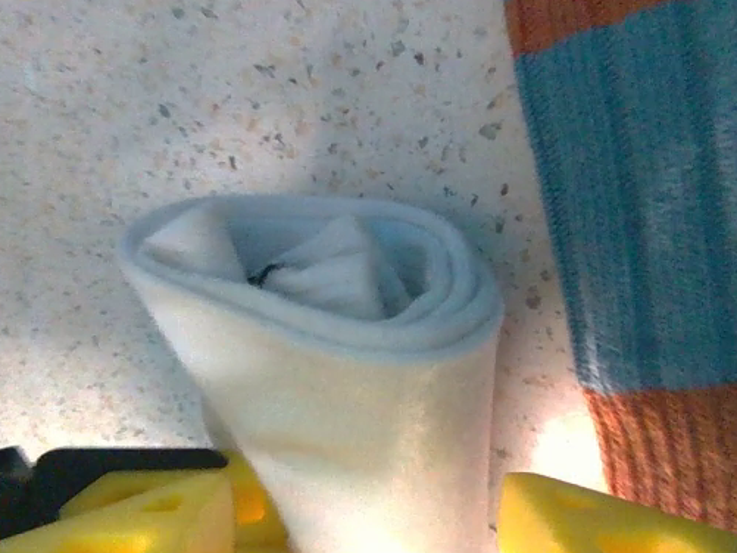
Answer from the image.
Distance (the worktop located at (178, 77), the point at (336, 364))	4 inches
the worktop located at (178, 77) camera range	6 inches
the point at (37, 61) z distance from camera	8 inches
the point at (336, 364) distance from viewpoint	4 inches
larger camera distance the point at (628, 536) or the point at (12, 271)	The point at (12, 271)
nearer item, the point at (734, 218) vs the point at (290, 177)	The point at (734, 218)
dist the point at (12, 271) to the point at (734, 218)	10 inches
point-to-point distance the point at (290, 177)–the point at (303, 515)	3 inches
